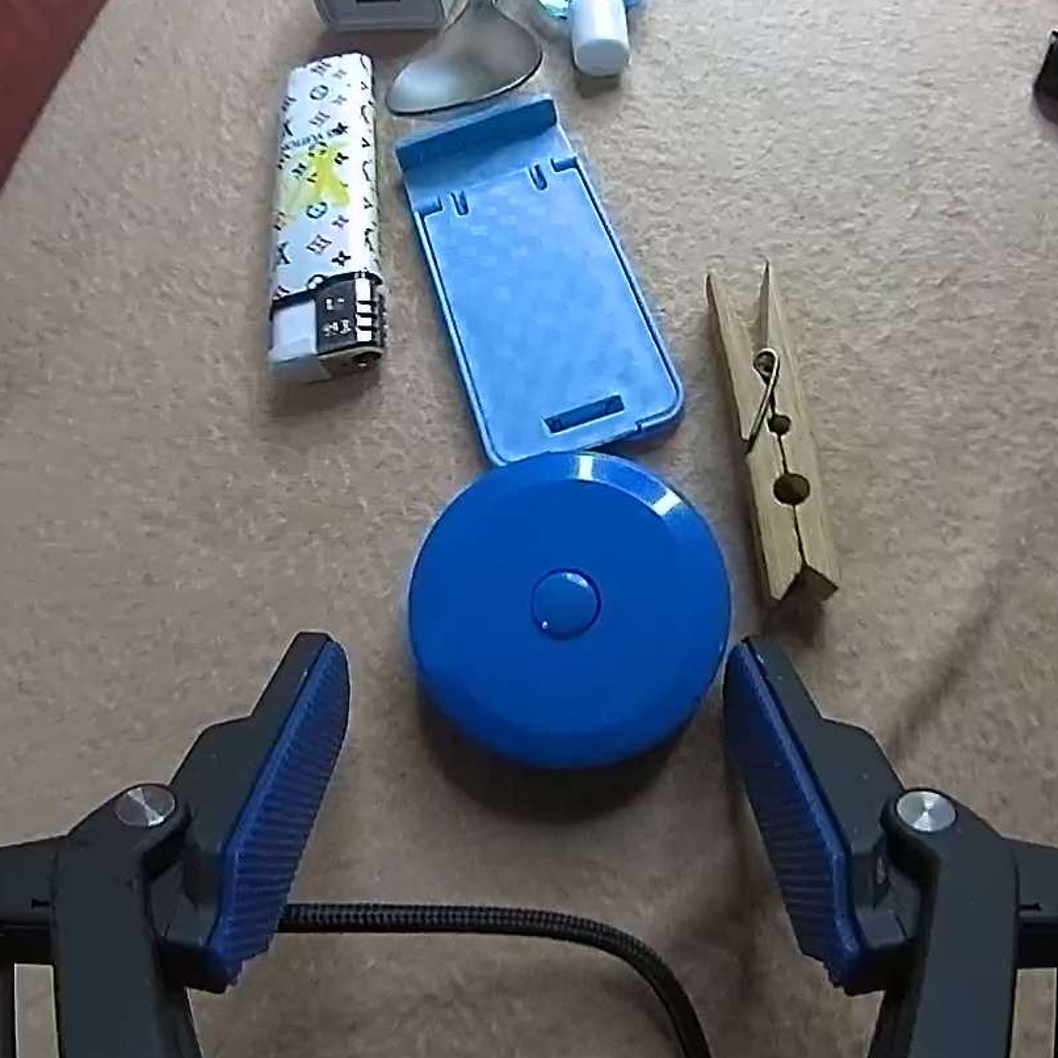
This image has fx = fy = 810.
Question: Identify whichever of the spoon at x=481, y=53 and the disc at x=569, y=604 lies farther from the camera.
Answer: the spoon

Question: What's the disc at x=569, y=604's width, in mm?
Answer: 48 mm

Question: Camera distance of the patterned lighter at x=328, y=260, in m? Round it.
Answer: 0.15 m

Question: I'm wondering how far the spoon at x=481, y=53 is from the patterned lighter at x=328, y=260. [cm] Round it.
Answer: 7 cm

